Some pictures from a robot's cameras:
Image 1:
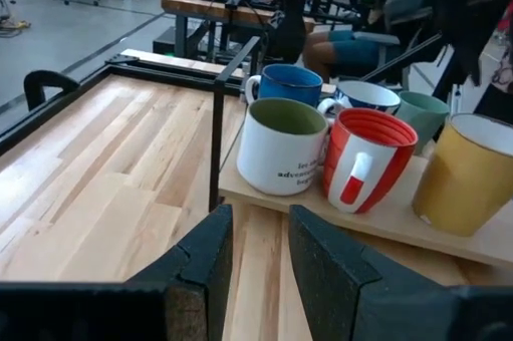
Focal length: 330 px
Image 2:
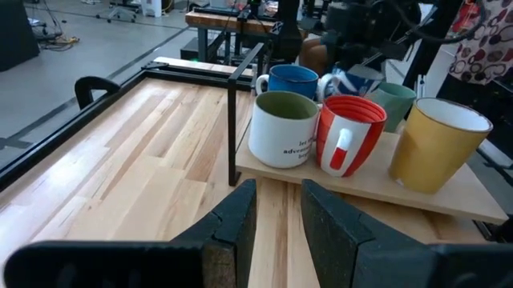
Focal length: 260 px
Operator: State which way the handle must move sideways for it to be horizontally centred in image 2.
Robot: left
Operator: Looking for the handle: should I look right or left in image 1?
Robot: right
